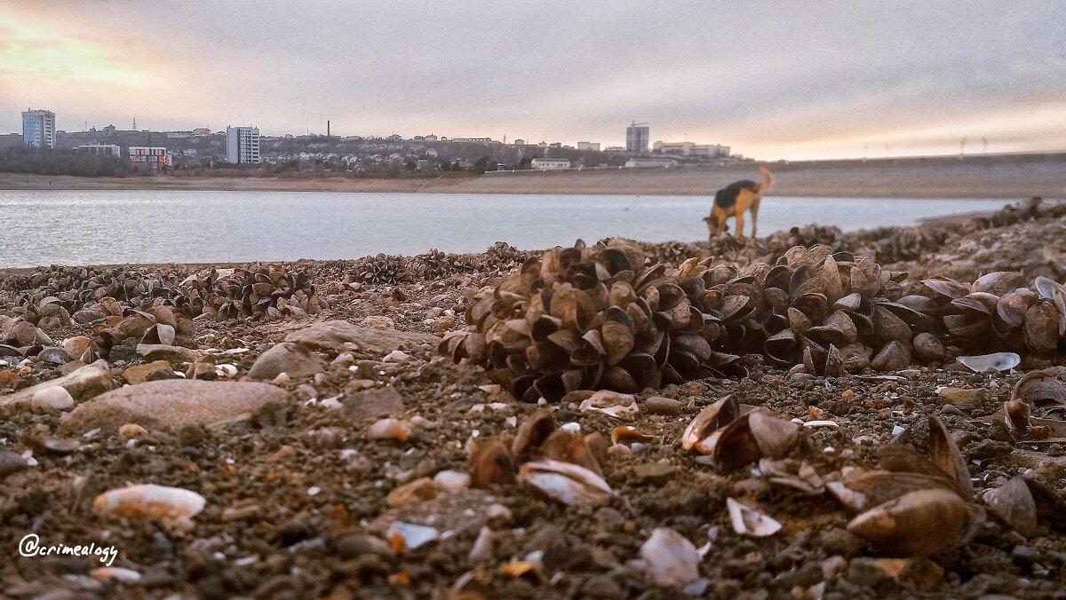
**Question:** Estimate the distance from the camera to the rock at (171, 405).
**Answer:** 0.457 metres

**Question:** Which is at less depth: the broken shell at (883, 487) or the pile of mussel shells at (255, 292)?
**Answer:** the broken shell

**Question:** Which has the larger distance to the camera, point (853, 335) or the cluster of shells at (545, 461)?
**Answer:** point (853, 335)

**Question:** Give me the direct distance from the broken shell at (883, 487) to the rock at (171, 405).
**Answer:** 0.334 metres

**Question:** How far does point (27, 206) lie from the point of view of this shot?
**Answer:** 1.369 metres

